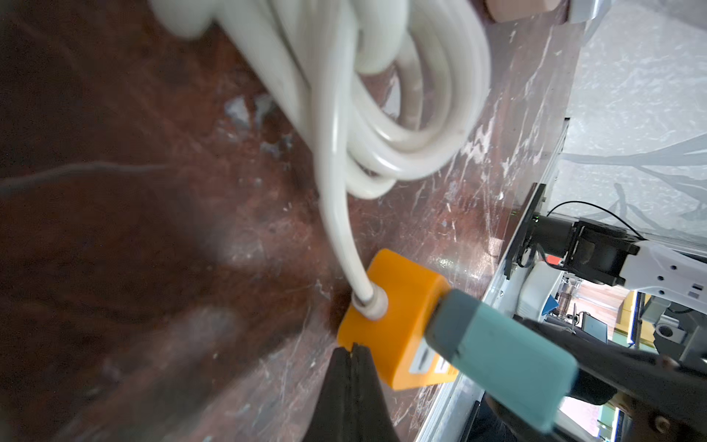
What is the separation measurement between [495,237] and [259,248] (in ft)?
1.088

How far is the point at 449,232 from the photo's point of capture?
0.200 meters

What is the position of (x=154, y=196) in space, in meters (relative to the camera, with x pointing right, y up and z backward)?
(-0.045, 0.005, -0.056)

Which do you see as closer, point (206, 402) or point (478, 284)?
point (206, 402)

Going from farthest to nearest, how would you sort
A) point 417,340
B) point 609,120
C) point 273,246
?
point 609,120 > point 417,340 > point 273,246

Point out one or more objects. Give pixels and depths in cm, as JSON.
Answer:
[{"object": "orange strip", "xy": [398, 302], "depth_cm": 10.5}]

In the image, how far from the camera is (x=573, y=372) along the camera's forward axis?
80 mm

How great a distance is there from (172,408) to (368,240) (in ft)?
0.289

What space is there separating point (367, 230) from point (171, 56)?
0.289 feet

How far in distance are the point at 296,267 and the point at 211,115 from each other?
0.175 feet

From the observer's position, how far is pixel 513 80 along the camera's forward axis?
8.76 inches

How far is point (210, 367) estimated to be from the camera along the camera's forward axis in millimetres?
77

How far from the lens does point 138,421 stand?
66mm

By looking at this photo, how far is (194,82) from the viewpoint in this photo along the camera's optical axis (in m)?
0.056

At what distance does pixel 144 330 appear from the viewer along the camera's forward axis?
0.201 feet

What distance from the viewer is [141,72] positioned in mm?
50

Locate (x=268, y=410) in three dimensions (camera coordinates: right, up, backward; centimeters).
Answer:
(-3.4, -7.2, -10.0)

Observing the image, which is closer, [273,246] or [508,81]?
[273,246]
